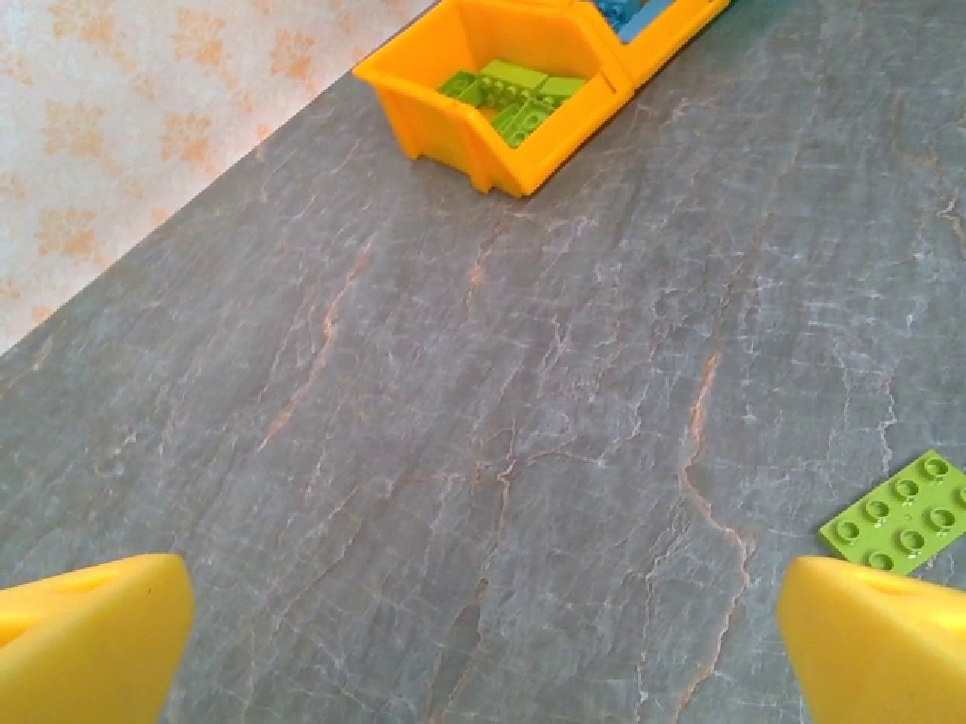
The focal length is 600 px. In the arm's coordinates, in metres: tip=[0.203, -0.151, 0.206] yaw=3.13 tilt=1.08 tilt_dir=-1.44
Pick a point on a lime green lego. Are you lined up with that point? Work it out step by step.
Lime green lego: at (913, 513)
Spot straight below the gripper: (612, 704)
Offset right in the picture: about 0.135 m
Offset up in the picture: about 0.066 m
Picture right, in the arm's axes = (cos(yaw), sin(yaw)) = (cos(3.13), sin(3.13)) = (-1.000, 0.012)
Picture up, in the arm's axes = (-sin(yaw), cos(yaw)) = (-0.012, -1.000)
Move = offset right * picture right + offset up * picture up = 0.135 * (-1.000, 0.012) + 0.066 * (-0.012, -1.000) = (-0.136, -0.064) m
New position = tip + move = (0.203, -0.151) + (-0.136, -0.064) = (0.067, -0.215) m
Distance to move = sqrt((-0.136)^2 + (-0.064)^2) = 0.150 m
Lined up (within 0.02 m)? 0.150 >= 0.02, so no
